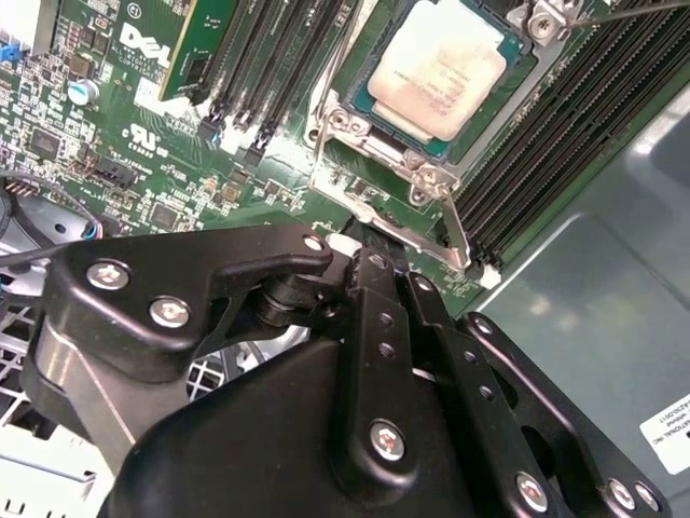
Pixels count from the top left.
What's the distance between the point at column 59, row 203 and the cpu cover @ column 361, row 134?
Approximately 15.0 centimeters
The point at column 529, row 31 — depth?
Approximately 15.7 centimeters
How far apart are the point at column 537, row 53 and the point at column 228, row 177 in real space, point to point?
Approximately 13.9 centimeters
How far back from the lens is the point at column 687, row 251?
Approximately 14.4 centimeters
Tell me which of the cpu cover @ column 361, row 134 and the point at column 529, row 472 is more distant from the lens.
The cpu cover @ column 361, row 134
Tell me the distance from the viewpoint to the point at column 537, row 53.
Approximately 16.3 centimeters
Need the closer of the point at column 228, row 177 and the point at column 326, row 57 to the camera.
The point at column 326, row 57
What's the depth to the point at column 59, row 203?
Approximately 20.6 centimeters
